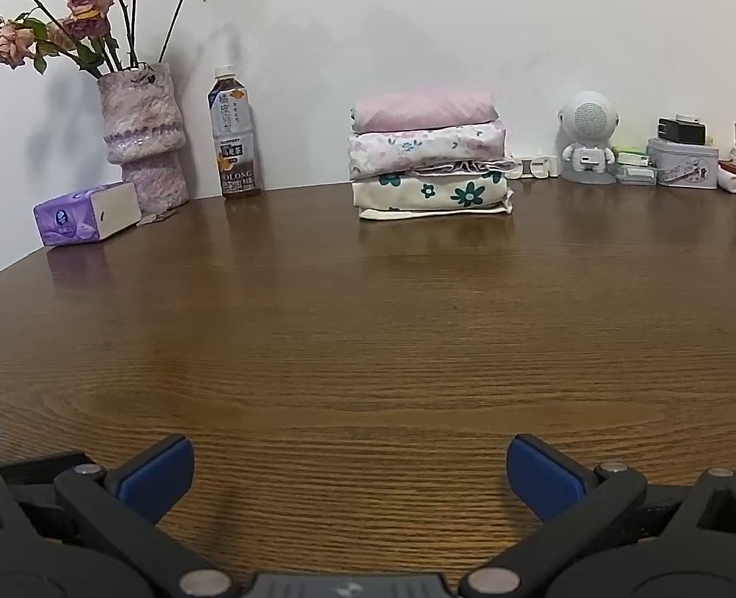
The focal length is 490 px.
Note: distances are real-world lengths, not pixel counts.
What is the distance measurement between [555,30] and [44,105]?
96.0 cm

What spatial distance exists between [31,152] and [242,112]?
0.552 meters

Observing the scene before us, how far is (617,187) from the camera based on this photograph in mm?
607

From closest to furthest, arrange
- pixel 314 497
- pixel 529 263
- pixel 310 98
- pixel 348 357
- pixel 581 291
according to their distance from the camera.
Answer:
pixel 314 497
pixel 348 357
pixel 581 291
pixel 529 263
pixel 310 98

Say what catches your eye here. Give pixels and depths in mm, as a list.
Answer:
- white robot-shaped speaker (587, 137): 629 mm
- brown wooden table (386, 336): 292 mm
- tea bottle (234, 144): 711 mm
- purple tissue pack (85, 217): 593 mm

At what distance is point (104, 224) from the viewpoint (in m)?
0.610

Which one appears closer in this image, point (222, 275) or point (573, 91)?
point (222, 275)

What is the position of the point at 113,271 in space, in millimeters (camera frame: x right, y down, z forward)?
(-273, -31, 481)

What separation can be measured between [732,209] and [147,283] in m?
0.683

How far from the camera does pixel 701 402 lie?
0.197m

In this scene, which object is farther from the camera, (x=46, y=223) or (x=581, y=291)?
(x=46, y=223)

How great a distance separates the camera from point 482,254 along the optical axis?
0.406 m

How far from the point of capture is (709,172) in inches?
23.15

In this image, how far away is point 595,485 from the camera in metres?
0.090

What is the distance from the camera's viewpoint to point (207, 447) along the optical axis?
0.694 ft

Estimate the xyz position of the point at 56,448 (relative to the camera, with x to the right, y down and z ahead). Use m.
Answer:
(-0.163, 0.077, 0.212)

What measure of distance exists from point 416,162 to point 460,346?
0.903 feet

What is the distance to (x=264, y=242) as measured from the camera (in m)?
0.500
